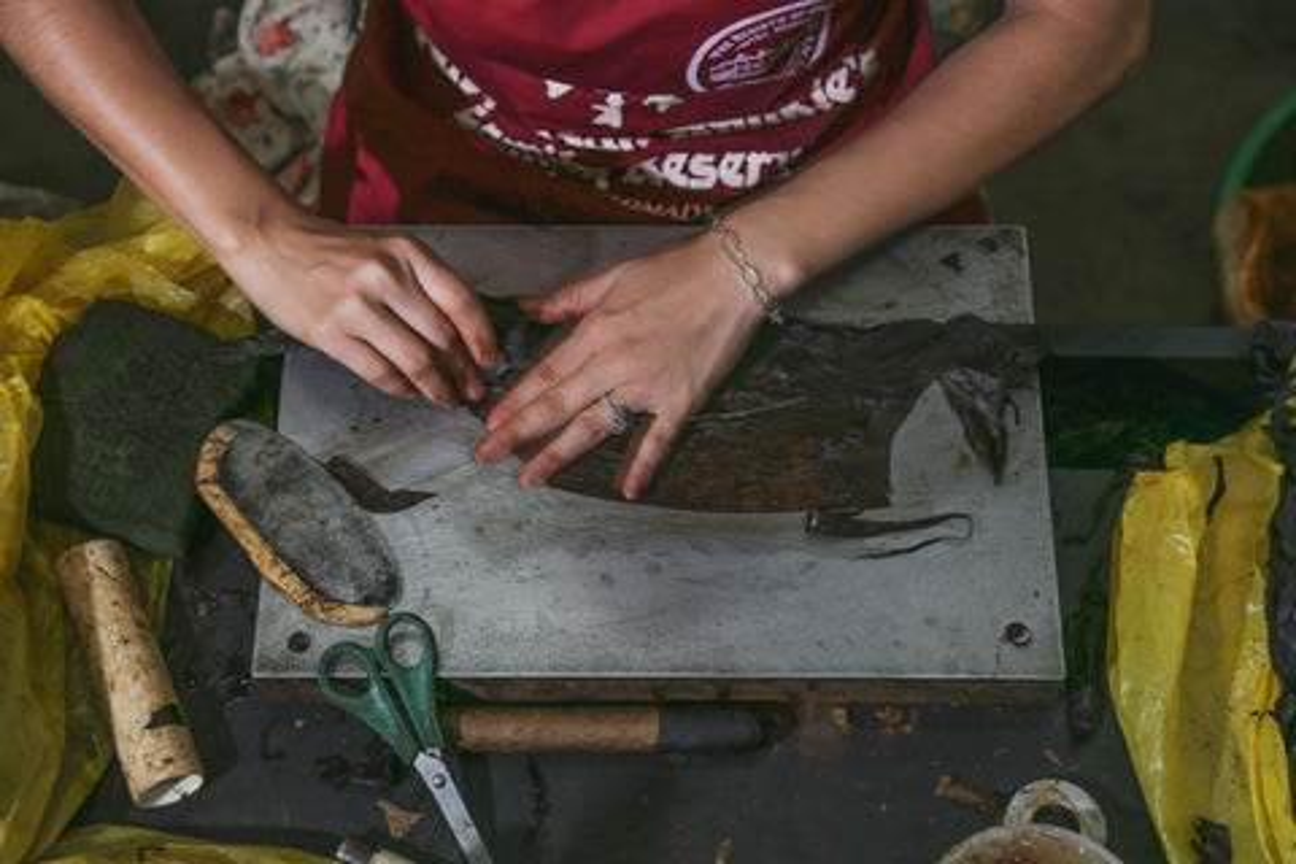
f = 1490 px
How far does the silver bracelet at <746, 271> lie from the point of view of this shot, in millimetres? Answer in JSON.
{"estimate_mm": 805}
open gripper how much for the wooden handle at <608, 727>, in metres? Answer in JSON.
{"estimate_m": 0.023}
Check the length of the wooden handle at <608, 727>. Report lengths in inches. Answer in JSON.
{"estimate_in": 6.7}
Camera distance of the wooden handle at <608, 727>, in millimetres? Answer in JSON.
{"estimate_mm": 762}
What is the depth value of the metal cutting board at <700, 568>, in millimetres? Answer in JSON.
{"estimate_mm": 779}
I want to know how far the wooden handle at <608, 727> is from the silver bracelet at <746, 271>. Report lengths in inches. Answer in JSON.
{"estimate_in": 9.9}
